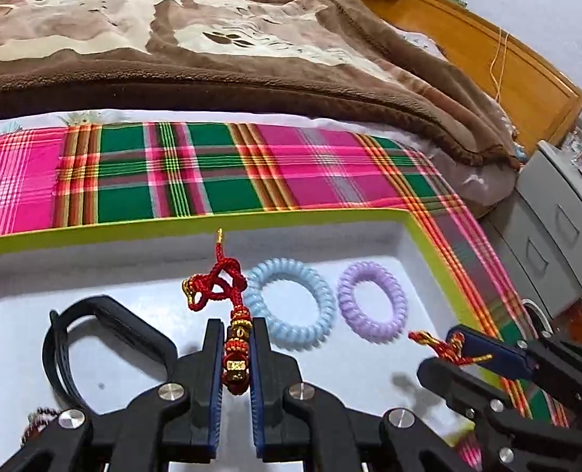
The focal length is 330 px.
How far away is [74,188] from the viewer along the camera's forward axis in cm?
18.3

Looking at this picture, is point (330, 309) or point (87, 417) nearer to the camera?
point (87, 417)

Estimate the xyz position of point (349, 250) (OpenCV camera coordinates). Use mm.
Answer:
(41, 10, 222)

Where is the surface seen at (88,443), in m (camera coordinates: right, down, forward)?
(-0.044, 0.048, 0.052)

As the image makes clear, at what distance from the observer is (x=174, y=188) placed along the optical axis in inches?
8.37

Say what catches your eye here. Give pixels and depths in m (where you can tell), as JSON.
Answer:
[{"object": "grey cabinet", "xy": [566, 219]}, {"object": "brown blanket", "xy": [160, 51], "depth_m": 0.486}, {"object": "blue spiral hair tie", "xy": [288, 302]}, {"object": "red-and-gold beaded cord bracelet", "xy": [237, 356]}, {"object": "black strap", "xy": [65, 346], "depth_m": 0.114}]

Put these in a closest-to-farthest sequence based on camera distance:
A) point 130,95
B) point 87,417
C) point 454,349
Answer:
point 87,417
point 454,349
point 130,95

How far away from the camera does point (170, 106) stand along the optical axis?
0.35m

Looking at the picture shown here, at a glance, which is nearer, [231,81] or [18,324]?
[18,324]

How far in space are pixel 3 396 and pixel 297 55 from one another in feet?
2.70

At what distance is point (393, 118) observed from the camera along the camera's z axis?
49.7 centimetres

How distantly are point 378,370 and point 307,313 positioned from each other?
5.4cm

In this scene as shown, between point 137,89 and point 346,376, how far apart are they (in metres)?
0.37

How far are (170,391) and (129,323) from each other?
0.213 feet

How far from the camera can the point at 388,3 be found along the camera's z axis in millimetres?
1400

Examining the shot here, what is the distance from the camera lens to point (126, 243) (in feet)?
0.49

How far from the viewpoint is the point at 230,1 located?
3.437 feet

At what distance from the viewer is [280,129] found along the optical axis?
0.30 m
